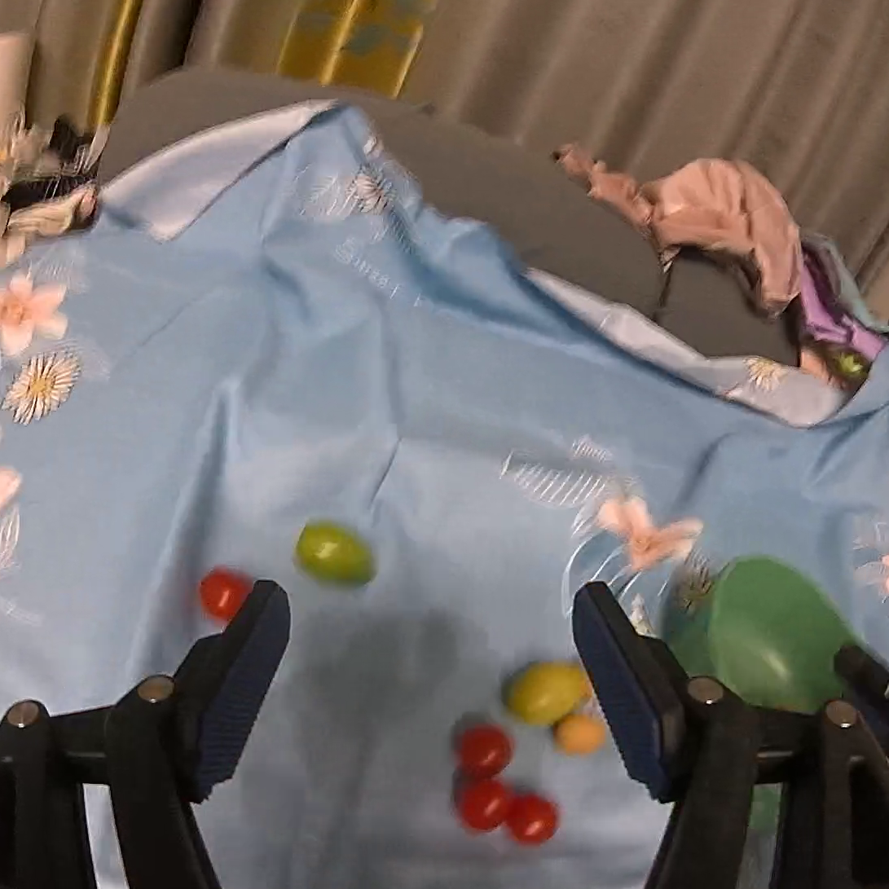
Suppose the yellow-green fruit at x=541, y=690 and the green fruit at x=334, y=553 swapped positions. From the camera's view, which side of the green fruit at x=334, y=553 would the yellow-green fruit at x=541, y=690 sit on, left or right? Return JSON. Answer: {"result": "left"}
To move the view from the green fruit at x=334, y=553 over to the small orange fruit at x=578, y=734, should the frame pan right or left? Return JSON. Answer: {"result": "right"}
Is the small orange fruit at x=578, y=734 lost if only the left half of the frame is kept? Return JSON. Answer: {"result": "yes"}
